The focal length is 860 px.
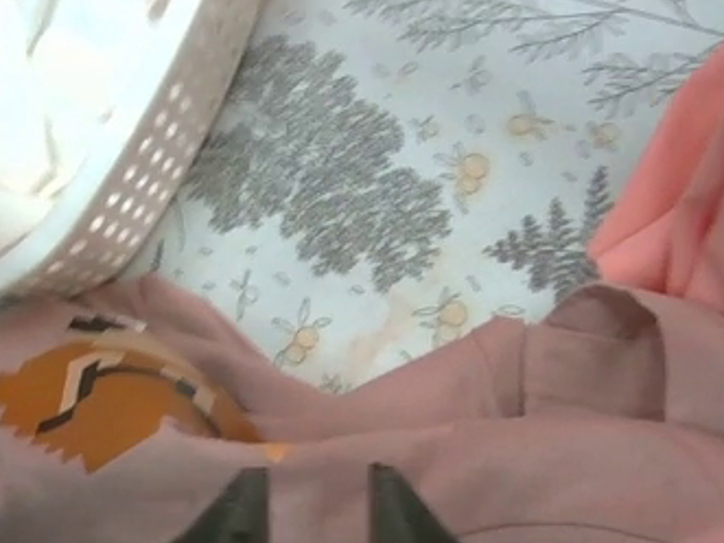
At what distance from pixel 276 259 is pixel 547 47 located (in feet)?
0.45

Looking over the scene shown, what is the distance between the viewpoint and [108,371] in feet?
0.92

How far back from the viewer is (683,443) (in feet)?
0.80

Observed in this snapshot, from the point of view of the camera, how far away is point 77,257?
0.33m

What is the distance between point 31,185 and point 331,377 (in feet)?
0.52

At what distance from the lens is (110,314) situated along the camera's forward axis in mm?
346

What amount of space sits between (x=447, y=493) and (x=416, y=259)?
0.13 m

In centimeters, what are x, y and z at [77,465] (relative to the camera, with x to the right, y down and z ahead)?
(-8.4, 5.7, 24.6)

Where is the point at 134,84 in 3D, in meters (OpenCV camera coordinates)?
(-0.077, -0.062, 0.296)

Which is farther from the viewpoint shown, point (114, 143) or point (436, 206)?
point (436, 206)

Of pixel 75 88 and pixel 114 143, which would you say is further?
pixel 75 88

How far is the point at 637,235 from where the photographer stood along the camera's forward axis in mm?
297

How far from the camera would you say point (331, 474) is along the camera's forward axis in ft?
0.80

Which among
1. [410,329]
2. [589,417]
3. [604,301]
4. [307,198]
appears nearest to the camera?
[589,417]

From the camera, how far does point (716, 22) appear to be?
344 millimetres

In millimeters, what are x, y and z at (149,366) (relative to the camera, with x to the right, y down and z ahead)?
(-72, 32, 287)

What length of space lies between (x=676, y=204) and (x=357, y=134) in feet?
0.47

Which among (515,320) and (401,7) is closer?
(515,320)

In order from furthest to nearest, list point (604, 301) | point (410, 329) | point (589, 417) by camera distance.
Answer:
point (410, 329)
point (604, 301)
point (589, 417)

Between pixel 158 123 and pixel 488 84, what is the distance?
133mm

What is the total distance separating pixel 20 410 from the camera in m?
0.28

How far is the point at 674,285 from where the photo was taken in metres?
0.28

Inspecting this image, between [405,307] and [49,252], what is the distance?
137mm
